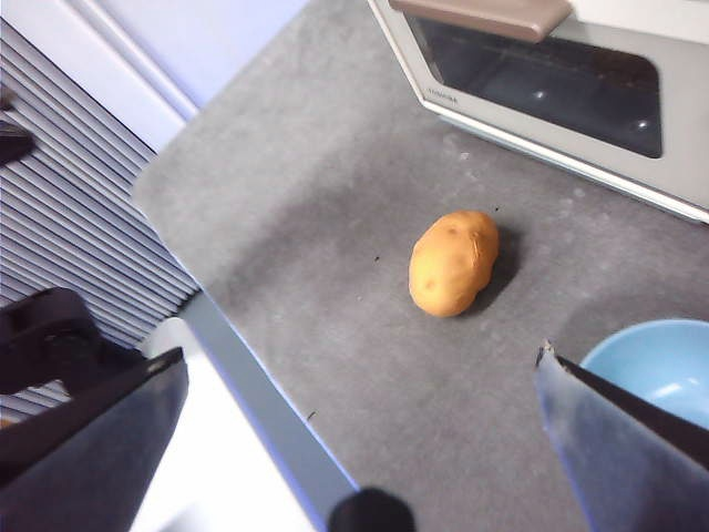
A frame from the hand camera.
> Scanning this image left to right, as in English, would you reach the blue bowl at (656, 360) before or after the centre?
After
> A crop window starts centred on the image; to bring it closer to the blue bowl at (656, 360), should it slide left or right?
Right
